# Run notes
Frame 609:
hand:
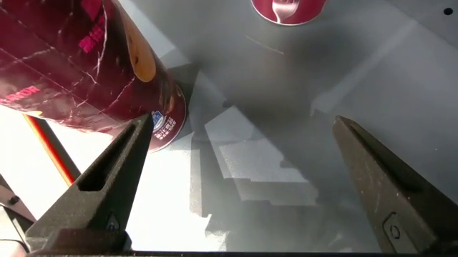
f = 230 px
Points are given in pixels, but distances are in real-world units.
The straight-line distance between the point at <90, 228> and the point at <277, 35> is 21cm.
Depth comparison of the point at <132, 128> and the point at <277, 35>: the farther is the point at <277, 35>.
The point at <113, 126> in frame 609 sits 12cm from the camera.
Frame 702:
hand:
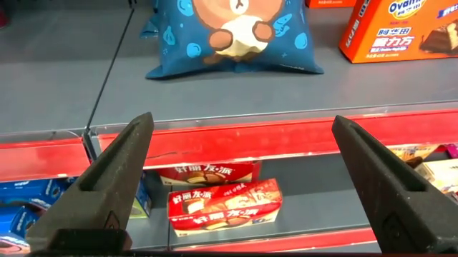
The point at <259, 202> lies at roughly 48cm from the camera.
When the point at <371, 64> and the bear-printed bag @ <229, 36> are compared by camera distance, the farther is the point at <371, 64>.
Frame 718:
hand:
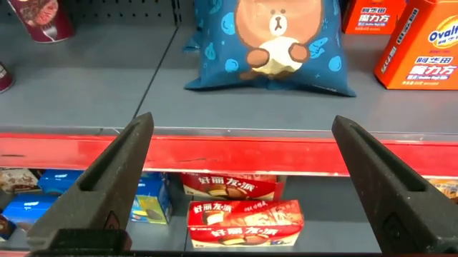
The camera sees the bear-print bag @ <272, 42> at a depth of 23cm.
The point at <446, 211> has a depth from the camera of 7cm.
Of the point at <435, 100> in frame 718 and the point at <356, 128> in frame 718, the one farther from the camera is the point at <435, 100> in frame 718.
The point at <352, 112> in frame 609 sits 19cm from the camera.
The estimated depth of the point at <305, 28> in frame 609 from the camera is 22cm.
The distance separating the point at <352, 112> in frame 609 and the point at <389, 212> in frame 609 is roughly 13cm.
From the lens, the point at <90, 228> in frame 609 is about 6cm away.
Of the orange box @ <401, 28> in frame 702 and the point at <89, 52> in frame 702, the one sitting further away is the point at <89, 52> in frame 702.
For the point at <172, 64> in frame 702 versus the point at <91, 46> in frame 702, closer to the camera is the point at <172, 64> in frame 702.
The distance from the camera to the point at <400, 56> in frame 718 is 25cm.
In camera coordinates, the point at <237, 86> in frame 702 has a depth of 25cm.
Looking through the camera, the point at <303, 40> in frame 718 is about 23cm away.
